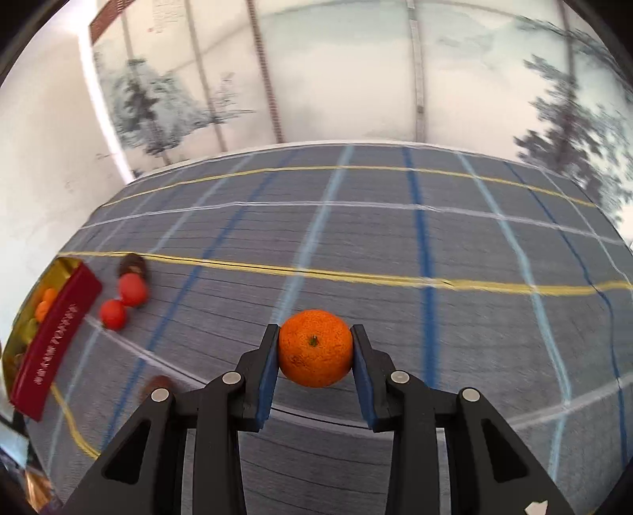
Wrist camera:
Depth-wise, of the orange at 315,349 and the surface at 463,317, the nearer is the orange at 315,349.
Looking through the camera, the surface at 365,171 is about 12.8 inches away.
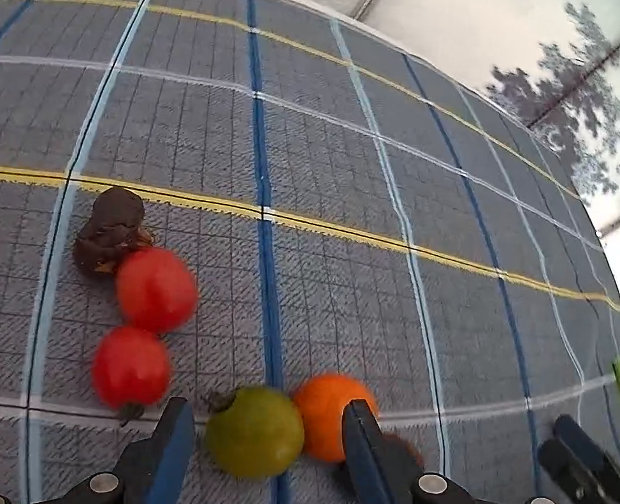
Depth-wise, of the checked tablecloth at 329,142 and the surface at 20,288, the nearer is the surface at 20,288.
Looking through the camera, the surface at 465,126 is about 17.1 inches away.
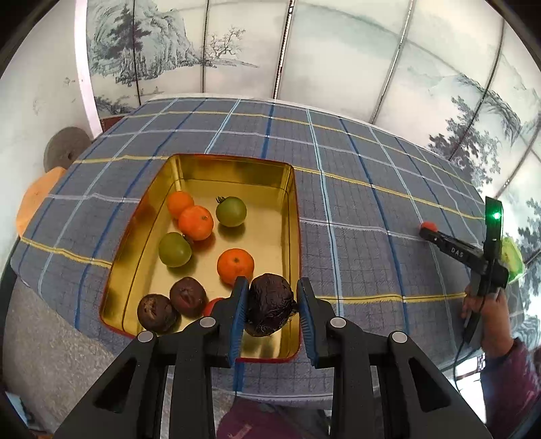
Depth-wise, of the surface at 322,155 and the green tomato at 175,249, the nearer is the green tomato at 175,249.
Looking through the camera, the stem at 220,200 is about 9.6 inches away.
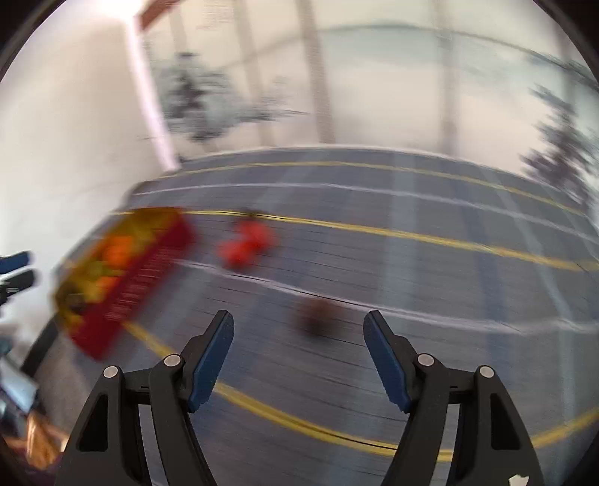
Depth-wise, of the surface at 151,110 and the box at 122,277, the nearer is the box at 122,277.
Looking through the camera, the dark brown fruit at 318,317 is about 7.5 inches away.
